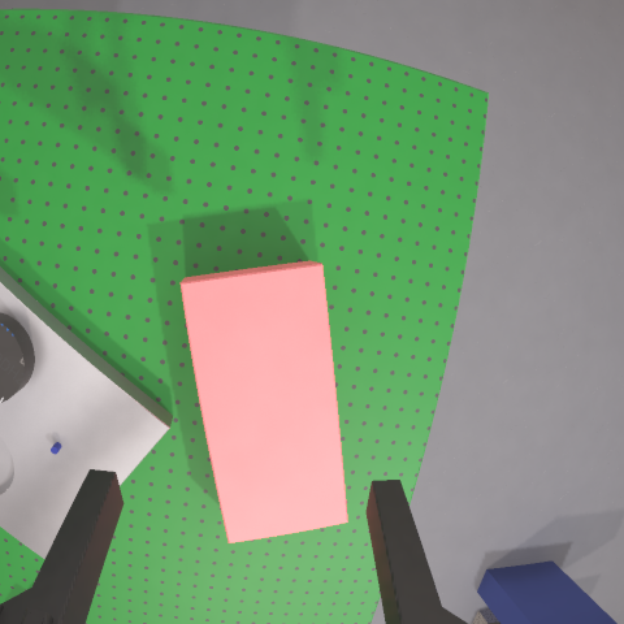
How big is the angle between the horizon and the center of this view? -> 76 deg
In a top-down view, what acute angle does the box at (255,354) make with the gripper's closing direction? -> 82 deg
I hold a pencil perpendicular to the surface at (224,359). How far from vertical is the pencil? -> 0 deg
